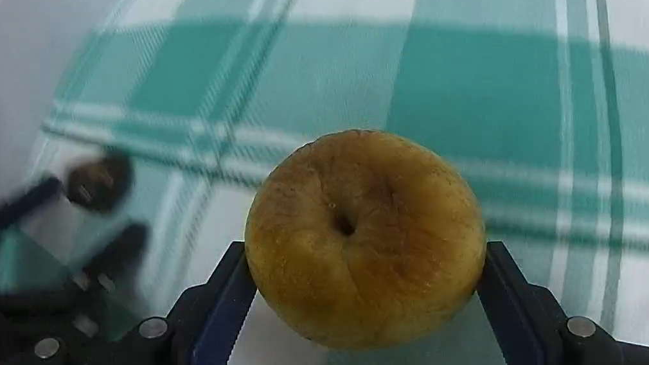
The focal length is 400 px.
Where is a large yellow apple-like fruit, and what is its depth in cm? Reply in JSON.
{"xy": [364, 232], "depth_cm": 8.9}
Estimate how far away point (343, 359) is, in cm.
13.0
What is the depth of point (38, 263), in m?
0.18
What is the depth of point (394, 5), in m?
0.20
